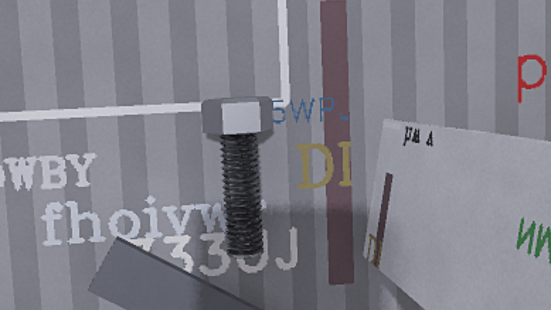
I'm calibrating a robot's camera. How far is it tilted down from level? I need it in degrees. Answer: About 77°
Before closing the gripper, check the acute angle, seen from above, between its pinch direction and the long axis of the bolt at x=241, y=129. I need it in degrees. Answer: About 84°
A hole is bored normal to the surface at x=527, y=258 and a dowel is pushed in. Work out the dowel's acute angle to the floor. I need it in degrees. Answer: About 0°
